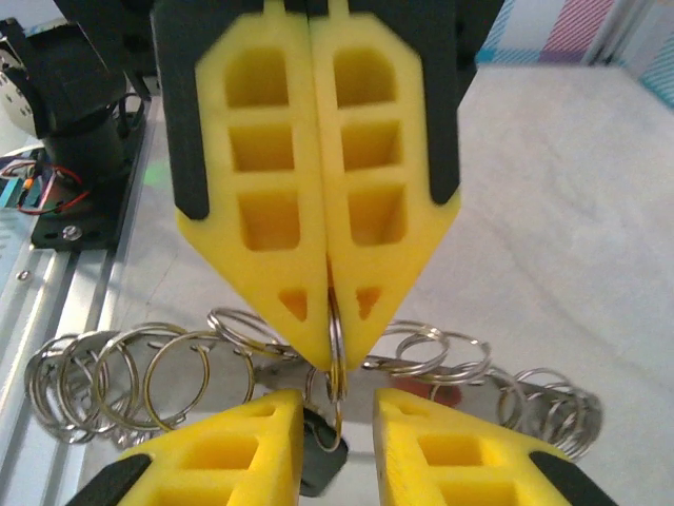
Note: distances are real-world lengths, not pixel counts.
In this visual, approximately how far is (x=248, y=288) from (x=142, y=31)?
6.8 cm

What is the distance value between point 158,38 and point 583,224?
1.507 ft

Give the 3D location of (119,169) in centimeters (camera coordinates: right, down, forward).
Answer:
(-20.8, -8.3, 40.2)

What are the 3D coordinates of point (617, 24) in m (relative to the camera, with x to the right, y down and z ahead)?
(0.480, -0.385, 0.689)

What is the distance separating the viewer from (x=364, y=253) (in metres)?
0.075

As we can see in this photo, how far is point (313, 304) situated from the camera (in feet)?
0.243

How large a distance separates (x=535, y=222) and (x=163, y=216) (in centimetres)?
36.8

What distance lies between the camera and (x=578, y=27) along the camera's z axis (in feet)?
2.289

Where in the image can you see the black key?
[318,469]

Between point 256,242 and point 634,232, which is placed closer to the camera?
point 256,242

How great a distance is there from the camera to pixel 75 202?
376 millimetres

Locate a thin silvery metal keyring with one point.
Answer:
[337, 369]

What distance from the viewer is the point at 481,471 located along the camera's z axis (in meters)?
0.059

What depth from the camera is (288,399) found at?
0.084 metres

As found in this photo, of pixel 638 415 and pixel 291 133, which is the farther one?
pixel 638 415

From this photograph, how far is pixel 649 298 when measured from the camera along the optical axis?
1.214ft

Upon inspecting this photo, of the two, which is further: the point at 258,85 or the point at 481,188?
the point at 481,188

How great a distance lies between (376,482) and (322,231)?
24.1 cm

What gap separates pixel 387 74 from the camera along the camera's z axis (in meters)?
0.073
